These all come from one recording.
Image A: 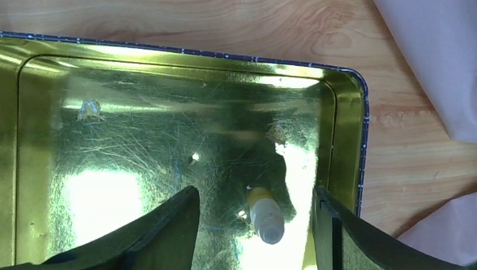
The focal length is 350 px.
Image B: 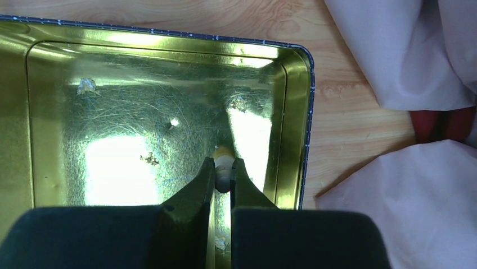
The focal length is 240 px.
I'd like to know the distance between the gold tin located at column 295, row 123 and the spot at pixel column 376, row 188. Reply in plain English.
They're about 87 mm apart.
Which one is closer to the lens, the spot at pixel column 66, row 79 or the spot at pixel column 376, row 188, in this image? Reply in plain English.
The nearer one is the spot at pixel column 66, row 79.
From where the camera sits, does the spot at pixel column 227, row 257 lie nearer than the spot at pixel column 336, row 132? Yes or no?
yes
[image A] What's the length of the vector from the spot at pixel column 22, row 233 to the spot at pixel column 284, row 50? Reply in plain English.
Estimated: 172 mm.
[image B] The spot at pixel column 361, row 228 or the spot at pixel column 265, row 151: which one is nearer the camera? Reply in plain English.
the spot at pixel column 361, row 228
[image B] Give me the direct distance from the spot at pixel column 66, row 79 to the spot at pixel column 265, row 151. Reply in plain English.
Roughly 142 mm in a straight line.
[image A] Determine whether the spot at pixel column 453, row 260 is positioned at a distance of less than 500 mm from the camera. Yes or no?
yes
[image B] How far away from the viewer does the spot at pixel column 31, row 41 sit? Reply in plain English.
Approximately 147 mm.
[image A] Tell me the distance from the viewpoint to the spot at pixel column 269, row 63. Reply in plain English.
Somewhere near 148 mm.
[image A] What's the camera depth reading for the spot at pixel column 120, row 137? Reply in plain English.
Approximately 195 mm.
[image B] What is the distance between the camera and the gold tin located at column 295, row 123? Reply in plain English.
Depth: 153 mm.
